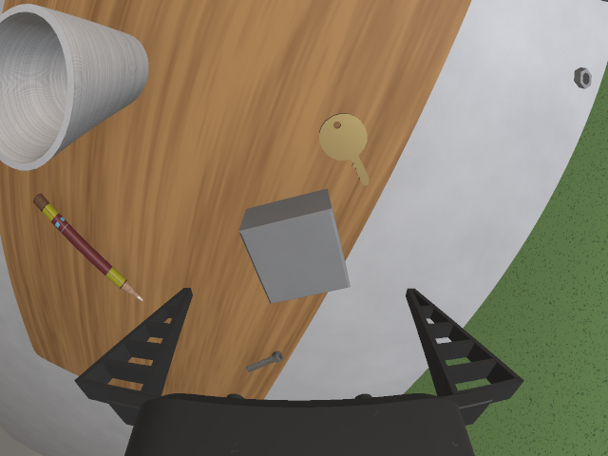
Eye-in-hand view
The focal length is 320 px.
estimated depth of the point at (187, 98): 6.1 inches.
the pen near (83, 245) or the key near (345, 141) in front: The key.
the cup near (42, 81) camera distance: 4.2 inches.
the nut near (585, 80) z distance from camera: 5.4 inches.
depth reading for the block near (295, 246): 6.5 inches.
